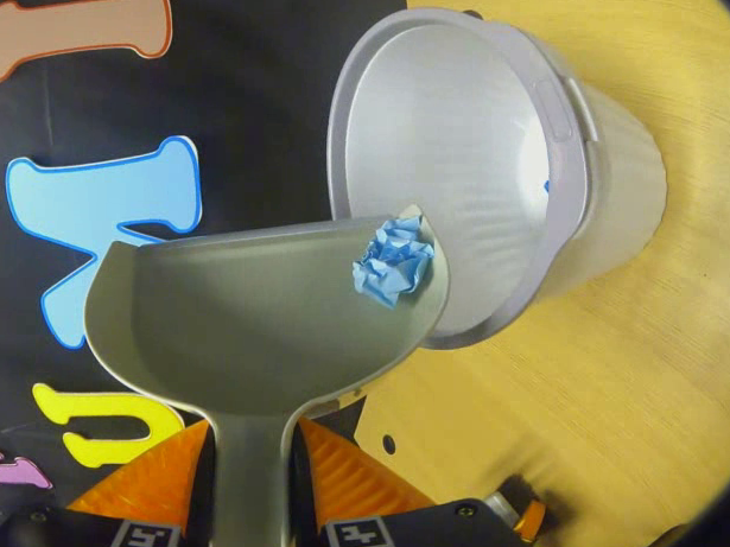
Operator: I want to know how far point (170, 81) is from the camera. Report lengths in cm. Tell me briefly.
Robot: Depth: 42.5 cm.
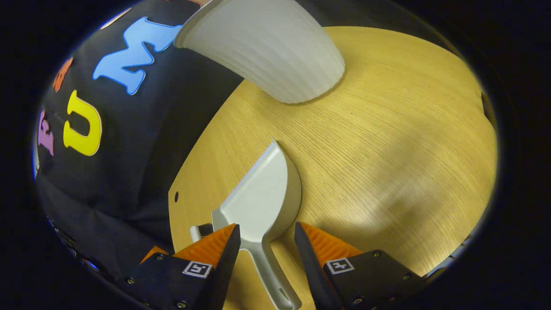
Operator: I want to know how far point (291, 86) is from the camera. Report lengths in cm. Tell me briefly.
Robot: Depth: 23.0 cm.
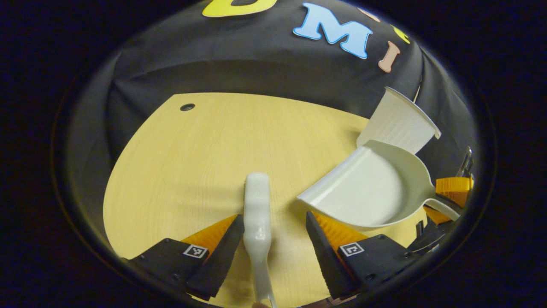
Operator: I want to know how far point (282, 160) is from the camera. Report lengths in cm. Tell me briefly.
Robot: Depth: 27.4 cm.
